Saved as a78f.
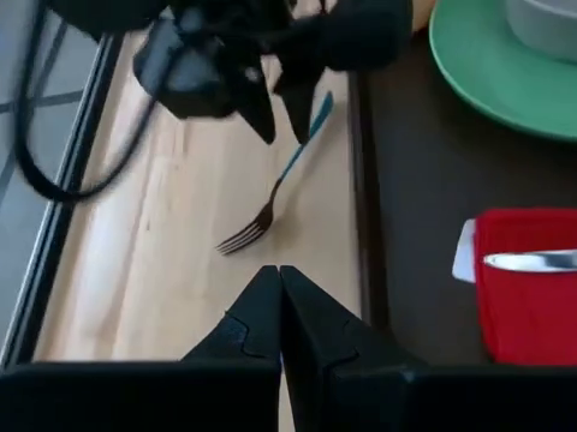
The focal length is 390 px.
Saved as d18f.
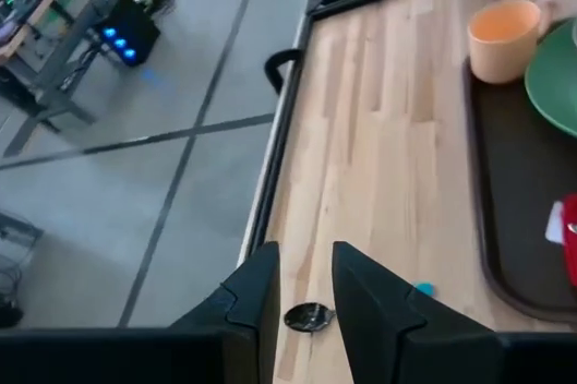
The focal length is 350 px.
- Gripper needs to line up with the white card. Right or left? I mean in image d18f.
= right
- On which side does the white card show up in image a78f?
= right
